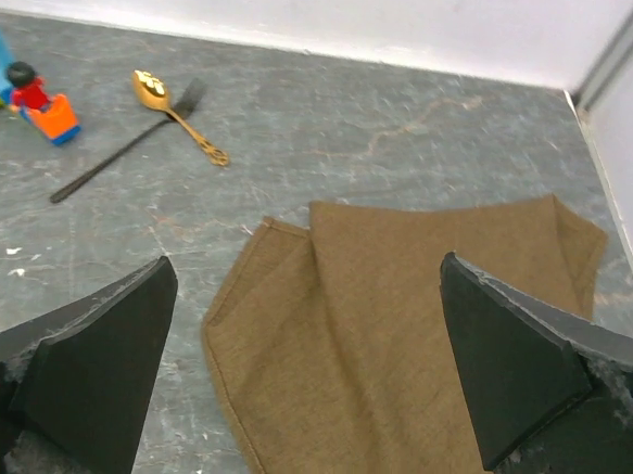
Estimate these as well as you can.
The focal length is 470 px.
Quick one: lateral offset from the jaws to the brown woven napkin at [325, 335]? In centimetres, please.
1.3 to the right

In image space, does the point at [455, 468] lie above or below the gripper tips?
below

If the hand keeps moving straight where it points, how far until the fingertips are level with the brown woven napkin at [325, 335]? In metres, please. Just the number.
0.094

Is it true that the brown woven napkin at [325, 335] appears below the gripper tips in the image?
yes

